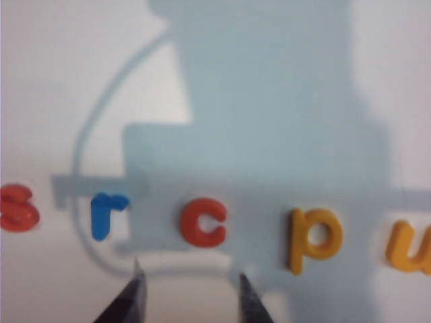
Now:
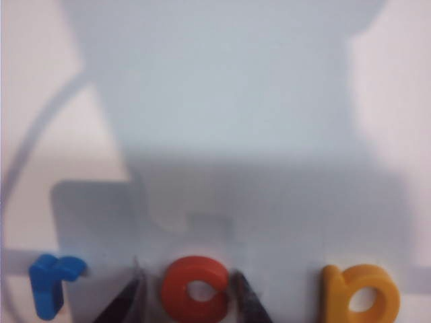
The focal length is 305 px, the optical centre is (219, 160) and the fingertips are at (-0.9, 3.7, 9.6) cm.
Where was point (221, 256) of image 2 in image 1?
[222, 199]
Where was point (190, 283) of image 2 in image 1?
[201, 216]
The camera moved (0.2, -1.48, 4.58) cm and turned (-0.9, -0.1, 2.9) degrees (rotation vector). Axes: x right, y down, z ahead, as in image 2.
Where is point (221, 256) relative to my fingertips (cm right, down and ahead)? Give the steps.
Match in image 1: (222, 199)
Lens distortion: small
Corrected for the turn = (222, 199) rotated by (0.9, 0.1, -2.9) degrees = (224, 194)
Parallax in y = 194 − 256 = -62 px
Pixels from centre = 194 − 160 = 34 px
Depth = (focal length × move down − pixels from centre × move ahead) ÷ parallax = (305 × (-1.48) − 34 × 4.58) ÷ (-62) = (-451.4 − 155.72) ÷ (-62) = -607.12 ÷ (-62) = 9.8 cm
Right of the camera = (x − centre x) × depth ÷ focal length = (221 − 219) × 9.8 ÷ 305 = 0.1 cm
Down from the camera = (y − centre y) × depth ÷ focal length = (256 − 160) × 9.8 ÷ 305 = 3.1 cm
From the fingertips = (right, down, depth) − fingertips = (0.1, 3.1, 9.8) − (-0.9, 3.7, 9.6) = (1.0, -0.6, 0.2) cm
Would the fingertips close on that exact spot? maybe
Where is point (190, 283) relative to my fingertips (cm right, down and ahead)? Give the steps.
Match in image 1: (201, 216)
Lens distortion: small
Corrected for the turn = (201, 216) rotated by (0.9, 0.1, -2.9) degrees = (204, 212)
Parallax in y = 212 − 283 = -71 px
Pixels from centre = 212 − 160 = 52 px
Depth = (focal length × move down − pixels from centre × move ahead) ÷ parallax = (305 × (-1.48) − 52 × 4.58) ÷ (-71) = (-451.4 − 238.16) ÷ (-71) = -689.56 ÷ (-71) = 9.7 cm
Right of the camera = (x − centre x) × depth ÷ focal length = (190 − 219) × 9.7 ÷ 305 = -0.9 cm
Down from the camera = (y − centre y) × depth ÷ focal length = (283 − 160) × 9.7 ÷ 305 = 3.9 cm
From the fingertips = (right, down, depth) − fingertips = (-0.9, 3.9, 9.7) − (-0.9, 3.7, 9.6) = (0.0, 0.2, 0.1) cm
Would the fingertips close on that exact spot? yes
